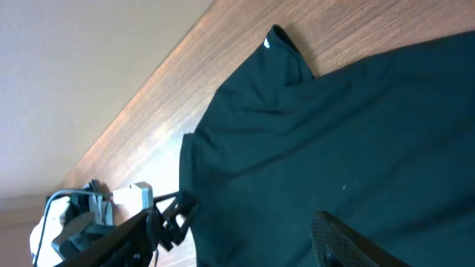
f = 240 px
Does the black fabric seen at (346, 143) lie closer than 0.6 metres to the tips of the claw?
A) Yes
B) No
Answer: A
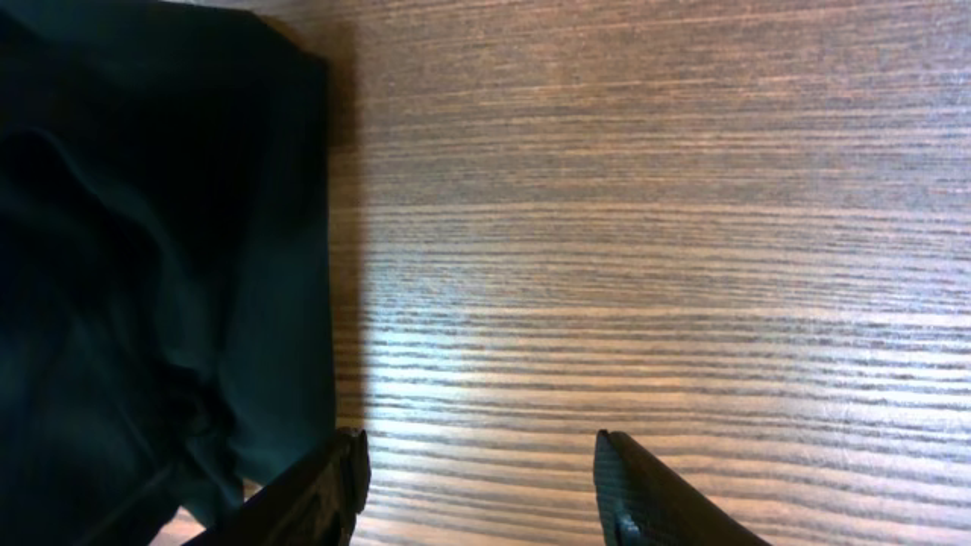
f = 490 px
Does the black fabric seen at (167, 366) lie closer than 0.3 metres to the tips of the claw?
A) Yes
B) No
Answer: A
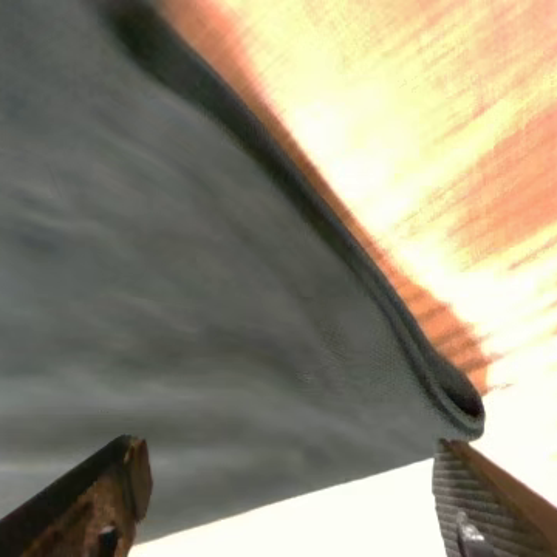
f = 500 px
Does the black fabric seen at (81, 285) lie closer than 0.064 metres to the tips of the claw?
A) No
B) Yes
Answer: A
